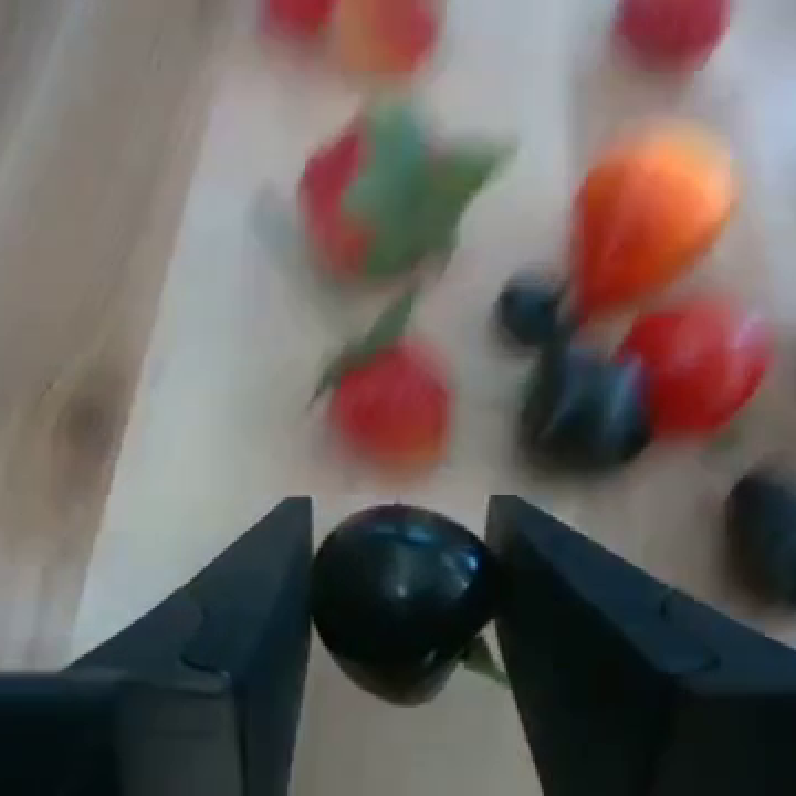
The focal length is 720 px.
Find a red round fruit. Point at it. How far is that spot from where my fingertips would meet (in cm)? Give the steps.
Where the fingertips would meet: at (411, 529), depth ≈ 11.0 cm
Red round fruit: at (702, 341), depth ≈ 13.3 cm
Ahead = object depth - fingertip depth = 13.3 - 11.0 = 2.3 cm
Right of the fingertips ≈ 5.6 cm
Down from the fingertips ≈ -3.1 cm
Straight-line distance = sqrt(ahead^2 + right^2 + down^2) = sqrt(2.3^2 + 5.6^2 + (-3.1)^2) = 6.8 cm
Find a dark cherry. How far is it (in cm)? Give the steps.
Position in the image: (401, 567)
Opposite edges: (346, 668), (450, 520)
Apparent size = sqrt((450 - 346)^2 + (668 - 520)^2) = 181 px
True size ≈ 2.4 cm
Distance = focal length * true size / apparent size = 720 * 2.4 / 181 = 9.5 cm
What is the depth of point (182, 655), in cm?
6.0
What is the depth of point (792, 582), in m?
0.123
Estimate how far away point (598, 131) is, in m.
0.178
